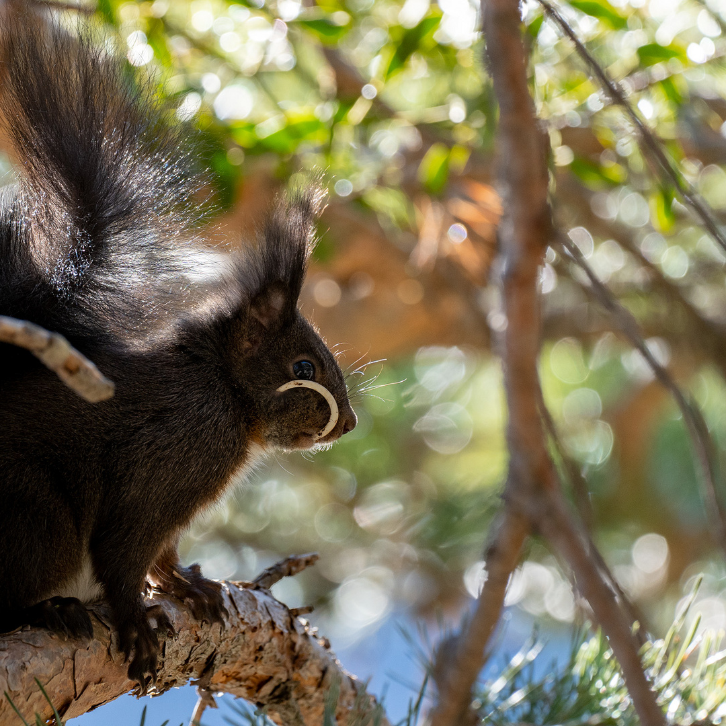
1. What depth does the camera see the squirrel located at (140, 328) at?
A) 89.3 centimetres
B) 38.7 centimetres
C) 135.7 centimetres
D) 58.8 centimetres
D
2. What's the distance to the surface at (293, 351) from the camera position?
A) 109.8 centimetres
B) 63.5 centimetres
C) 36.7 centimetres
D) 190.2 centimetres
B
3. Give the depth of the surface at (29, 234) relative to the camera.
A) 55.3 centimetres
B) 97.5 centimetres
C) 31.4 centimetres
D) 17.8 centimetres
A
